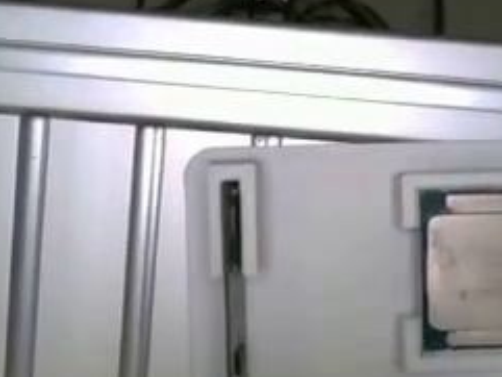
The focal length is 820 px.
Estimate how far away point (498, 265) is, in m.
0.262
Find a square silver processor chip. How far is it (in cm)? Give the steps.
Pixel: (490, 265)
Edges: (491, 213), (491, 342)
Size in pixels = 342 - 213 = 129 px
Real size ~ 4.2 cm
Depth = focal length * real size / size in pixels = 820 * 4.2 / 129 = 26.7 cm
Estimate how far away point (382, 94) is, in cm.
28.2
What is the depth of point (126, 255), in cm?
28.4
